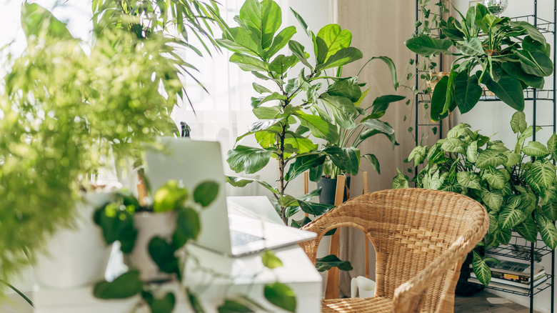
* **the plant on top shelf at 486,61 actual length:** 0.49 meters
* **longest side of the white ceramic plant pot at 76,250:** 0.19 meters
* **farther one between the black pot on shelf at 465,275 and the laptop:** the black pot on shelf
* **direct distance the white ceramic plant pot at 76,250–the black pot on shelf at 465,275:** 1.81 meters
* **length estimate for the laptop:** 0.31 meters
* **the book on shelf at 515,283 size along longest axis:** 0.28 meters
